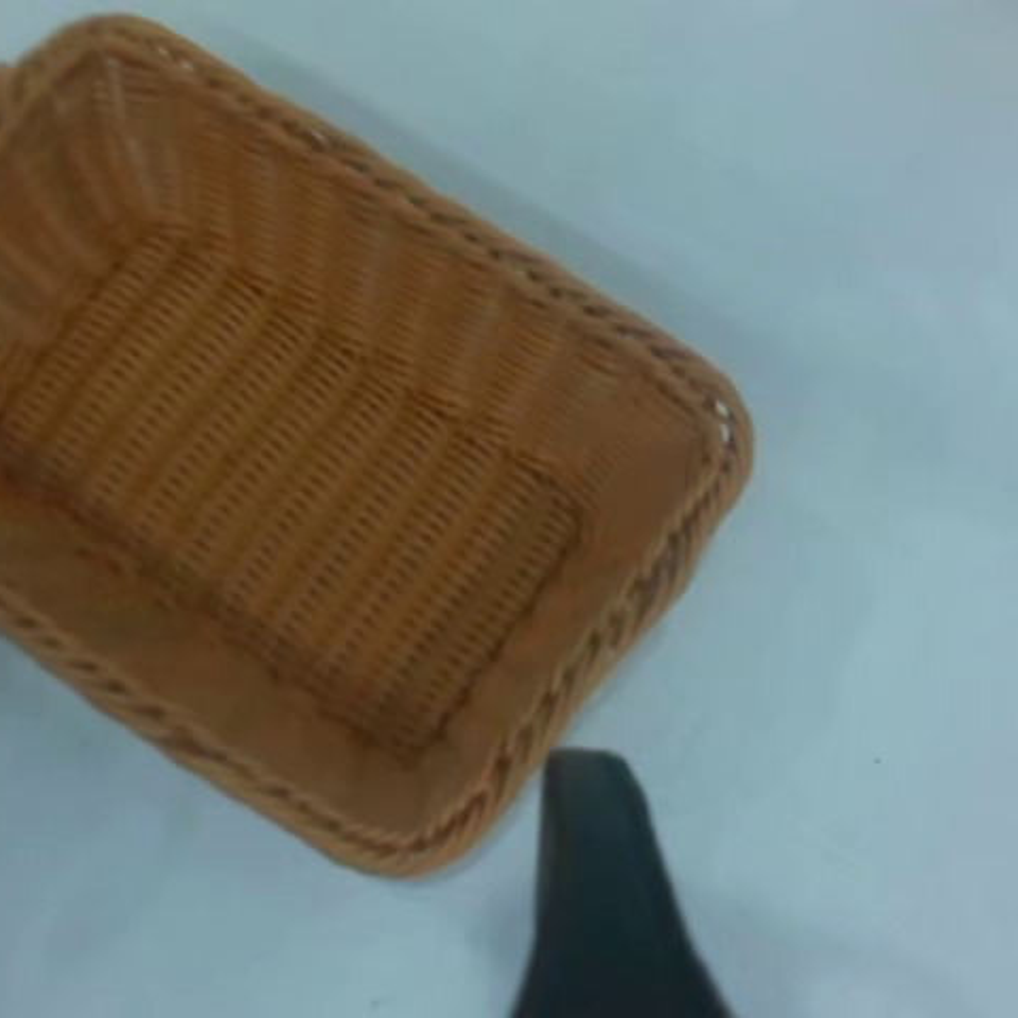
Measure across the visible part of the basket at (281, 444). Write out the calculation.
Actual size ≈ 21.3 cm
Edge pixels: (43, 663), (372, 151)
Apparent size = sqrt((372 - 43)^2 + (663 - 151)^2) = 609 px
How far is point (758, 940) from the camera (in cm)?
45.4
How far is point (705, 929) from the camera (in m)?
0.457
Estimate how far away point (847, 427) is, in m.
0.507
